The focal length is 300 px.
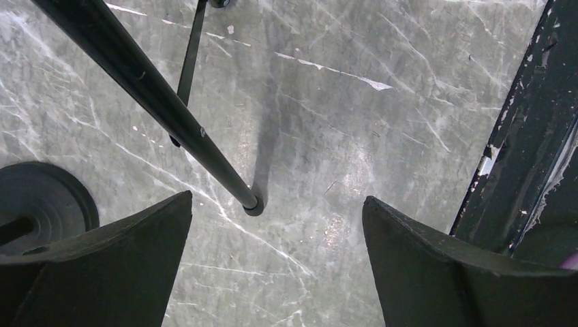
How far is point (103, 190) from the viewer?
11.44 inches

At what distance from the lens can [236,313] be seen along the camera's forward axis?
31.3cm

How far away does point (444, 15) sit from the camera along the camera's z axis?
25.2 centimetres

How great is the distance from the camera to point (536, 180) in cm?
27.4

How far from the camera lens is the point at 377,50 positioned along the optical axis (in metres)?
0.259

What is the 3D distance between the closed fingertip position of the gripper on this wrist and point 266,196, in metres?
0.140

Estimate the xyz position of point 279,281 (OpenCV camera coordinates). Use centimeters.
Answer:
(-0.9, 12.0, 30.4)

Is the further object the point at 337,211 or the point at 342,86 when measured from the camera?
the point at 337,211

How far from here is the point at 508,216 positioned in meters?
0.282

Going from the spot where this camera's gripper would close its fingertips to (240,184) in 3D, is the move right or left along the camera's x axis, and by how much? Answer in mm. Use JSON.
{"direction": "left", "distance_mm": 28}

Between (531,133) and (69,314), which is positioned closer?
(69,314)

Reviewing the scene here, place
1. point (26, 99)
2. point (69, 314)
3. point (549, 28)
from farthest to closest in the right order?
1. point (26, 99)
2. point (549, 28)
3. point (69, 314)

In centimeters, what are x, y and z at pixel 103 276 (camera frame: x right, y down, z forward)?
(-4.9, 3.0, 7.8)

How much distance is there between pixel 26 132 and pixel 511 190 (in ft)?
1.538

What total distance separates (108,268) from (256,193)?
208 millimetres

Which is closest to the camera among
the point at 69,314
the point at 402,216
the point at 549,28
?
the point at 69,314

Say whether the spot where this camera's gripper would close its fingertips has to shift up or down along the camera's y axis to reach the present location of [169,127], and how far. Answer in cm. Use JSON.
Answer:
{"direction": "up", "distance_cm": 3.3}

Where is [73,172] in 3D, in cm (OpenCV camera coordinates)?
(-21.2, 0.7, 28.8)

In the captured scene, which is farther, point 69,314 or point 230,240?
point 230,240

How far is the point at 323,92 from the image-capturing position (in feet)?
0.877

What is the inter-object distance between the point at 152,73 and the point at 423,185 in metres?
0.259

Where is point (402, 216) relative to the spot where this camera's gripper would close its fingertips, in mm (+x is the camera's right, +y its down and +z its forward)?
(50, 2, -37)

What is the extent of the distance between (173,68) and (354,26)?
6.52 inches

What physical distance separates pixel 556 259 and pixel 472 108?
0.175 m

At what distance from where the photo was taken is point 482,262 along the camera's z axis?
6.8cm

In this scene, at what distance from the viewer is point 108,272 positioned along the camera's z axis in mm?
80

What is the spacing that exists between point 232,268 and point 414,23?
0.288m
